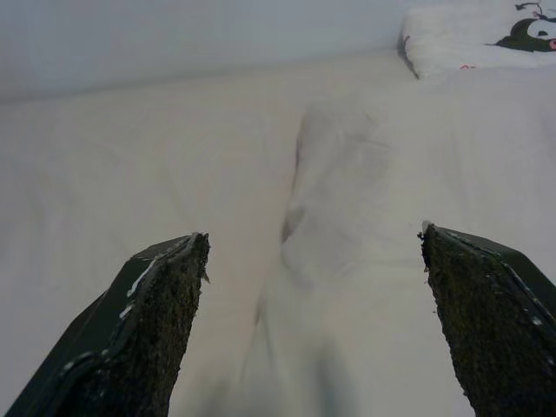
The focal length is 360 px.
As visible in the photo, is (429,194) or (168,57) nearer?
(429,194)

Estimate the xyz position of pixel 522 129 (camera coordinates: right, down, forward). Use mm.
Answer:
(219, -73, 320)

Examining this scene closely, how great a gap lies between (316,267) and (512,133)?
0.22 meters

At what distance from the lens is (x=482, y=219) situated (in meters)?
0.26

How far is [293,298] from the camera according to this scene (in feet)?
0.90

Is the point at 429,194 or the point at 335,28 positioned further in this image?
the point at 335,28

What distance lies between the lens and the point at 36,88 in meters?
0.84

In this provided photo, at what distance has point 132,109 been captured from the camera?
2.554 ft

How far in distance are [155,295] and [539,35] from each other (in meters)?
0.90

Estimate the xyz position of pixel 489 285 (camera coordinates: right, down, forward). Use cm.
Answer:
(4.3, 1.6, 7.3)

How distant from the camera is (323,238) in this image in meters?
0.30

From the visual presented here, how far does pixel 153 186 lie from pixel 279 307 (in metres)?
0.36

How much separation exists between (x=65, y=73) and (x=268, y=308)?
83.6 centimetres

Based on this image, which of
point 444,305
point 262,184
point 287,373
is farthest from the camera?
point 262,184

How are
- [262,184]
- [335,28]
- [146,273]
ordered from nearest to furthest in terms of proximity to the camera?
1. [146,273]
2. [262,184]
3. [335,28]

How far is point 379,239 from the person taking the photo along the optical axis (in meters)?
0.26

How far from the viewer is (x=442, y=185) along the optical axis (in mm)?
286

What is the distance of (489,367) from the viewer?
7.3 centimetres

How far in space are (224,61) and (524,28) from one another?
639 millimetres

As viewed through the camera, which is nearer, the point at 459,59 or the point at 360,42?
the point at 459,59

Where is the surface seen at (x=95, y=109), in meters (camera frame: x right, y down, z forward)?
(-0.418, -0.227, 0.791)

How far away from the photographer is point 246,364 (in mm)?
284

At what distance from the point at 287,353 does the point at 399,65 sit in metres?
0.74
